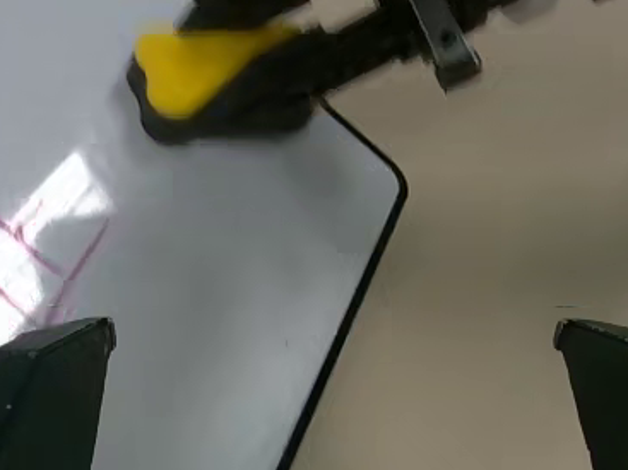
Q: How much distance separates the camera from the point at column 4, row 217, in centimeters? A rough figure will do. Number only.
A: 19
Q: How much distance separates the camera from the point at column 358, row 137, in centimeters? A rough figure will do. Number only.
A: 29
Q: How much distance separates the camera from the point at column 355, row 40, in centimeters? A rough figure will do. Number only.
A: 22
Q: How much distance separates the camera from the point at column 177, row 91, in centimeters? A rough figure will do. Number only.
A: 22
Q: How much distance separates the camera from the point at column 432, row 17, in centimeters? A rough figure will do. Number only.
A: 21
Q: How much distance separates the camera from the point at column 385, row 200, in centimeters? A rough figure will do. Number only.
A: 28
